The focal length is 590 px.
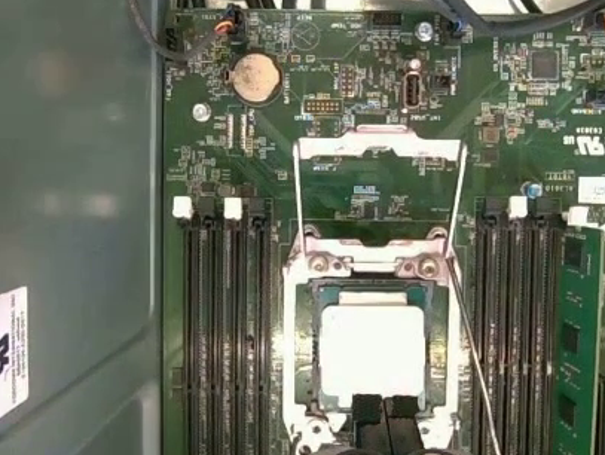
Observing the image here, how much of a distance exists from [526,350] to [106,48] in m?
0.202

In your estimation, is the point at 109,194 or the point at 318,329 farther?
the point at 318,329

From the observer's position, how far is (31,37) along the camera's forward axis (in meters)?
0.155

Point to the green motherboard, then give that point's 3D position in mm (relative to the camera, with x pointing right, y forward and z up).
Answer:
(369, 52), at (29, 246, 74)

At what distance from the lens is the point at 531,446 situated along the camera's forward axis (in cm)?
25.3

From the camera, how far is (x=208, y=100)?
0.831ft

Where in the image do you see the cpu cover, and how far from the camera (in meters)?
(378, 144), 0.248 meters

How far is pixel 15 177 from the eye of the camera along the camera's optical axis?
15.1 centimetres

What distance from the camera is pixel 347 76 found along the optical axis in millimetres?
247

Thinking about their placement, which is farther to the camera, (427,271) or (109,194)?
(427,271)

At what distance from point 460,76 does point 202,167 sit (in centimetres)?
11.6

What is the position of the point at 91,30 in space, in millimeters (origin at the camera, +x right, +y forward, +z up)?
(-67, 190, 63)

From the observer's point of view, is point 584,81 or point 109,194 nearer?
point 109,194

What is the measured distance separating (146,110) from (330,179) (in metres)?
0.080

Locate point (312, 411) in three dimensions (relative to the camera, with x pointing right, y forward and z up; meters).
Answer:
(0.005, 0.257, -0.078)

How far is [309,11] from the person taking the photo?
0.246m

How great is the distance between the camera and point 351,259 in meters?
0.247

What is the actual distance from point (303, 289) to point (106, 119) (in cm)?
10.5

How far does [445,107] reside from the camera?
245mm
